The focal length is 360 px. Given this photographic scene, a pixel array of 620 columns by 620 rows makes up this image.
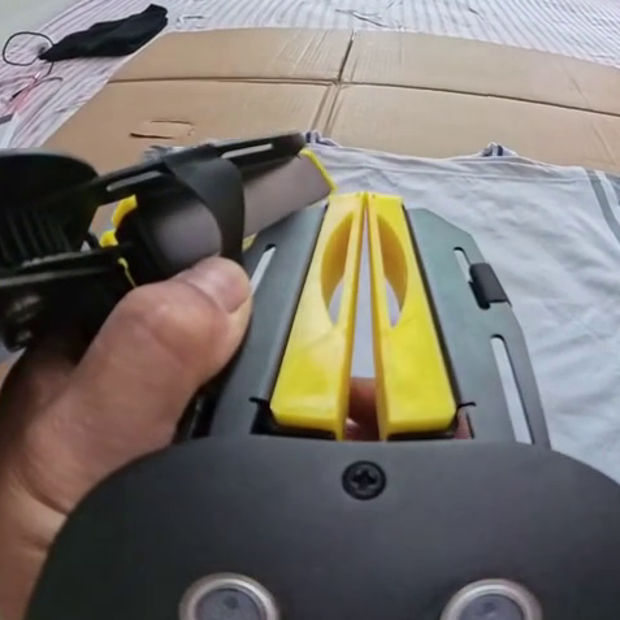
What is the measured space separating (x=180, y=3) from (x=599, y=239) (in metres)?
1.65

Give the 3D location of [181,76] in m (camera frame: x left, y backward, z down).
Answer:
(0.326, -0.713, -0.521)

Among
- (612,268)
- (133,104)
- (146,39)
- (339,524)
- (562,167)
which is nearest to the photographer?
(339,524)

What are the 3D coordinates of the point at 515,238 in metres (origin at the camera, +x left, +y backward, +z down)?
(-0.261, -0.410, -0.080)

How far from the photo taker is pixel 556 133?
1.707 feet

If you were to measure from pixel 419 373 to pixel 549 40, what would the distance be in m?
1.32

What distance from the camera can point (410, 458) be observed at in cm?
5.6

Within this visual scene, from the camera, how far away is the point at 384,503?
52 millimetres

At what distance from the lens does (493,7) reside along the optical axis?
3.022ft

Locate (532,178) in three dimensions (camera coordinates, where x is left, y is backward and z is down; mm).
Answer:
(-333, -451, -180)

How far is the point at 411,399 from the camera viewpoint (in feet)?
0.23

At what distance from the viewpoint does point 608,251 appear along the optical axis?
0.37 m

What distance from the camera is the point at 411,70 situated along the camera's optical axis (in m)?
0.65

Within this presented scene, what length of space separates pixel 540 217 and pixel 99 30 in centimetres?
142.8

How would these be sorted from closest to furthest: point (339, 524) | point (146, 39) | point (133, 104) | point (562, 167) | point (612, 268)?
point (339, 524) → point (612, 268) → point (562, 167) → point (133, 104) → point (146, 39)

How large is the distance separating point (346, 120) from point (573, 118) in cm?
48.4

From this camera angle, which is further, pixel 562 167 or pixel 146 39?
pixel 146 39

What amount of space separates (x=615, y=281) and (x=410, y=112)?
452 millimetres

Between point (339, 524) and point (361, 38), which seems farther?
point (361, 38)

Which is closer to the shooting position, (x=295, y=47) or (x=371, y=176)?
(x=371, y=176)

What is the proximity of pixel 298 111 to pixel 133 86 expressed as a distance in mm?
463

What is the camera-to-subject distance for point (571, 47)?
755mm

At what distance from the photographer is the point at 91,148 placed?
1.976ft
